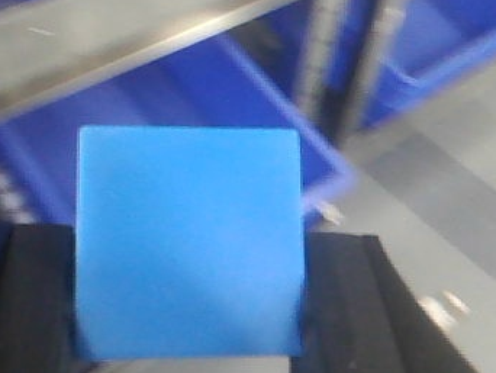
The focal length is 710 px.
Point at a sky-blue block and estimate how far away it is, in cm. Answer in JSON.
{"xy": [190, 241], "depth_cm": 11.7}
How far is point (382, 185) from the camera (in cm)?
142.7
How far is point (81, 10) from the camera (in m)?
0.539
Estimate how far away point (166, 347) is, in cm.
11.8
